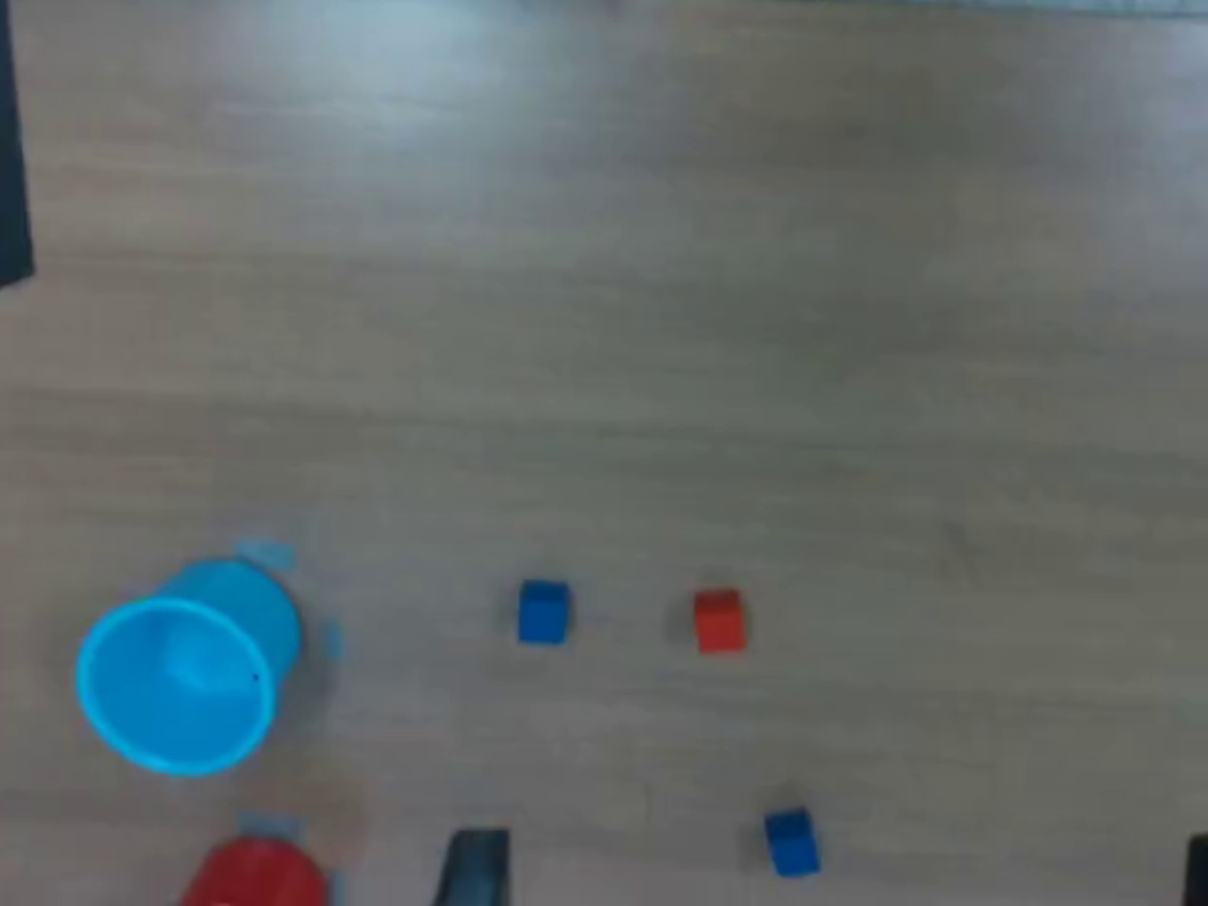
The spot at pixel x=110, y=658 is six centimetres above the table.
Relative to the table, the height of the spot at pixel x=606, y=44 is zero centimetres.
